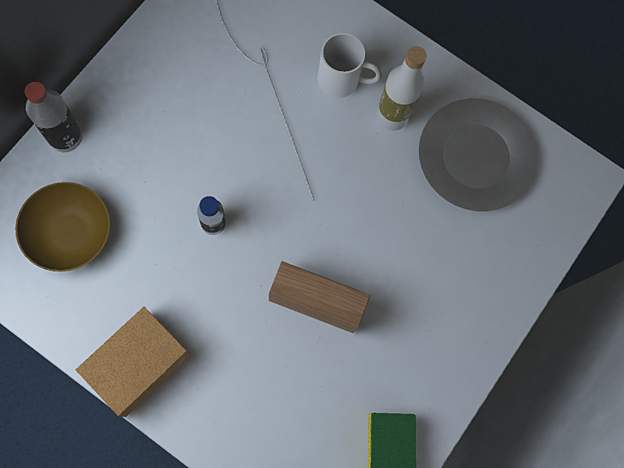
Q1. Depth estimate for the bottle at <211, 215>, please.
A1. 1.24 m.

Q2. Is the camera more than 0.8 m away from the block at <318, 297>?
A2. Yes

Q3. Between the box at <132, 363> and the bottle at <211, 215>, what's the distance?
A3. They're about 0.26 m apart.

Q4. what's the real distance the block at <318, 297> to the point at <393, 120>
A4. 0.35 m

Q5. Between the point at <396, 460> and the point at <119, 421>, what's the distance?
A5. roughly 1.02 m

Q6. What's the 3D distance the point at <498, 37> to the point at <587, 213>?
A6. 1.11 m or so.

